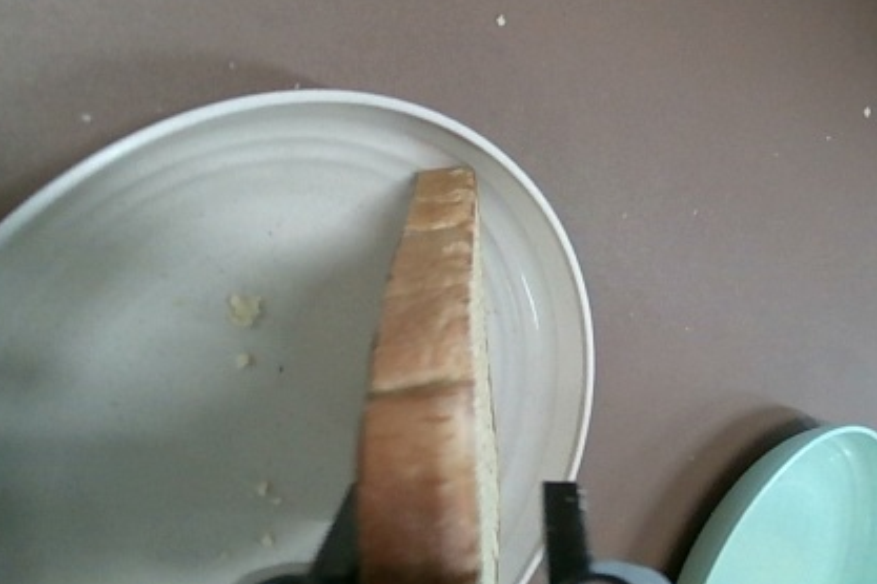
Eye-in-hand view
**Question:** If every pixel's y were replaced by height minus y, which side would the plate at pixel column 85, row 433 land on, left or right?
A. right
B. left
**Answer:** B

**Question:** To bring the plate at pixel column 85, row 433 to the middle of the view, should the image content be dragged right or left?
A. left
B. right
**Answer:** B

